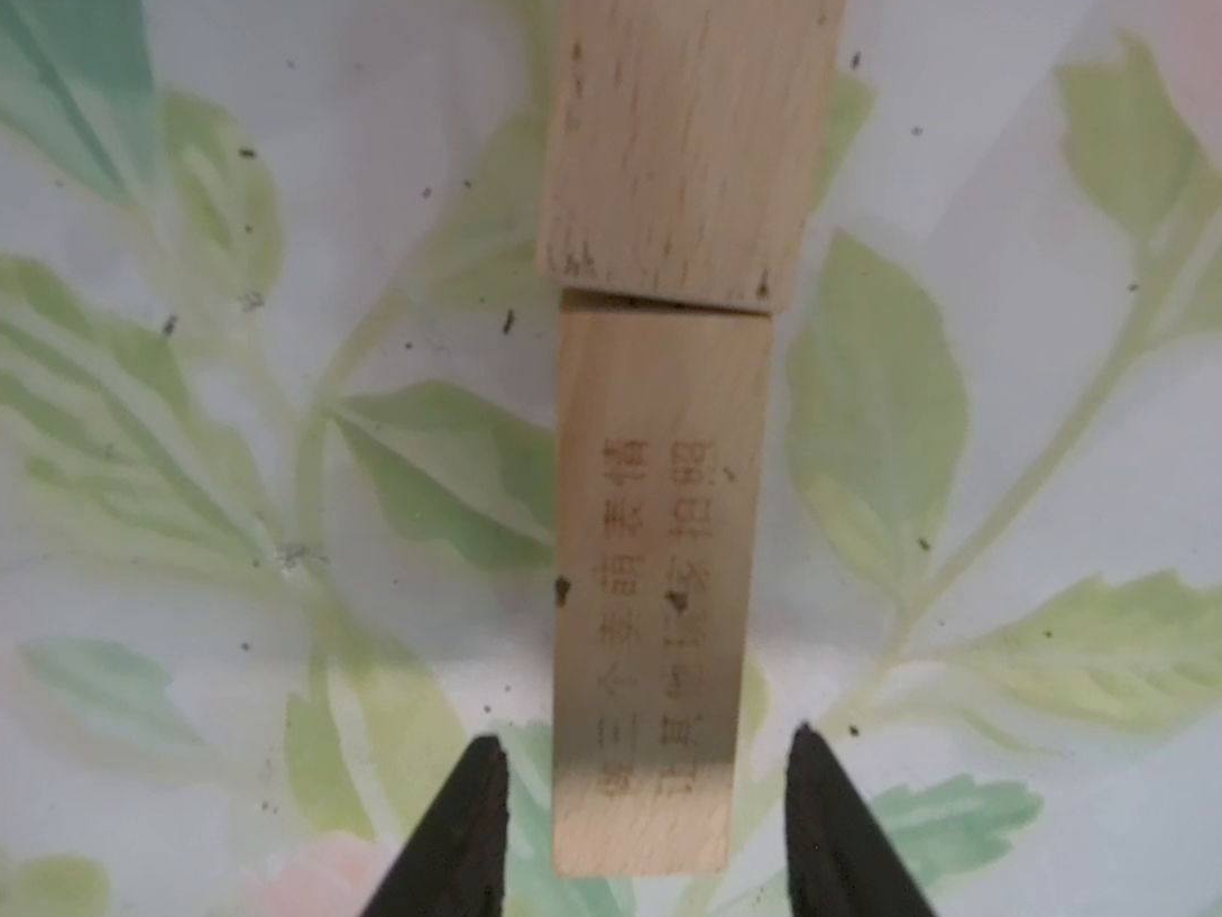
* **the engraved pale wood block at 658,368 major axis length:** 7 cm.
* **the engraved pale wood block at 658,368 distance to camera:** 9 cm.
